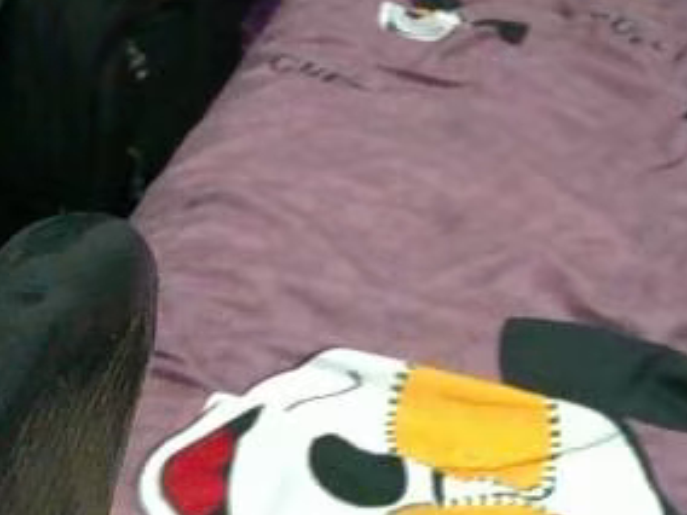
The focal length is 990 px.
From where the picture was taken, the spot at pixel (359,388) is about 0.41 m away.
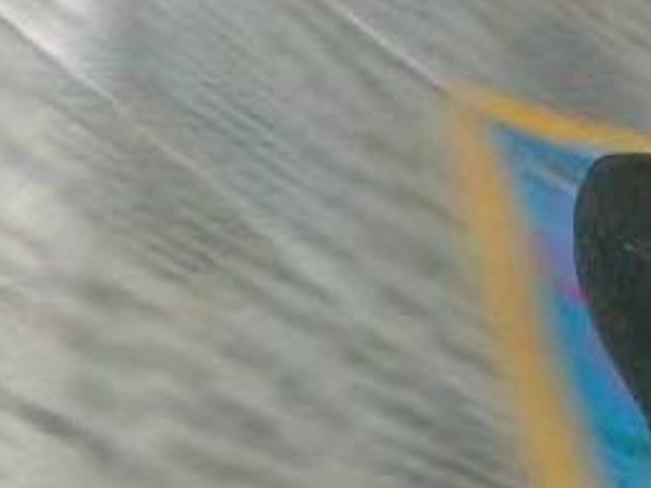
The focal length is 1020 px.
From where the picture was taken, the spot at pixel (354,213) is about 0.27 m away.
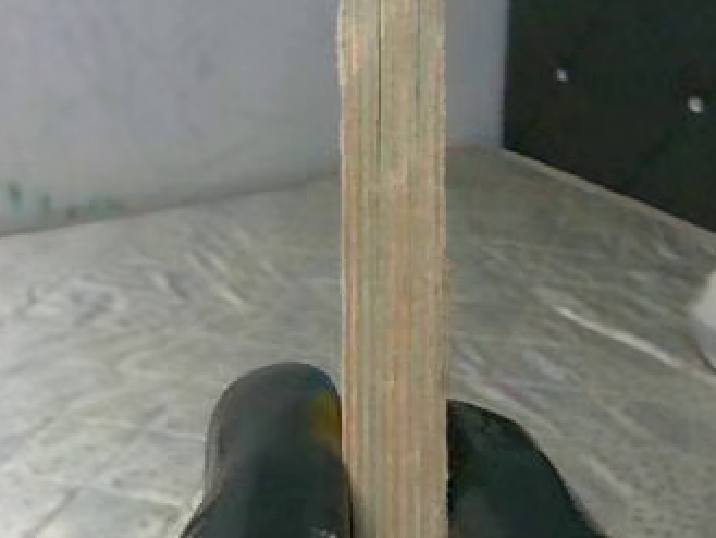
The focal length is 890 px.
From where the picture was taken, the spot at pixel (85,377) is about 0.89 m away.
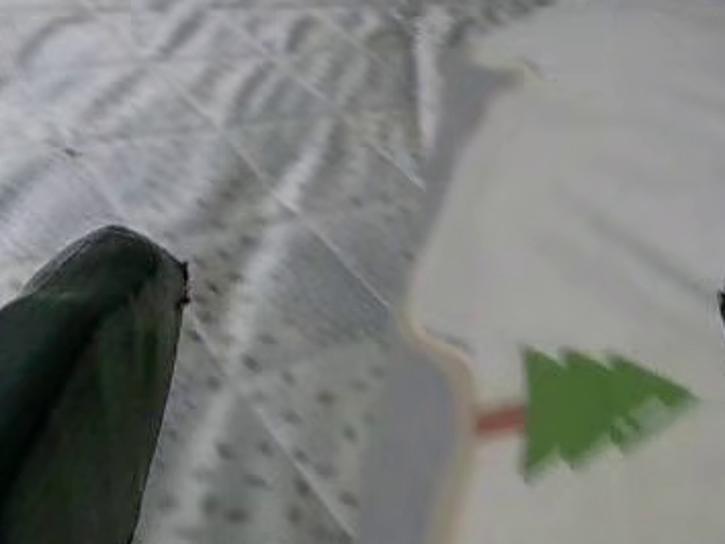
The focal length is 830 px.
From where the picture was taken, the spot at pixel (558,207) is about 0.28 m away.
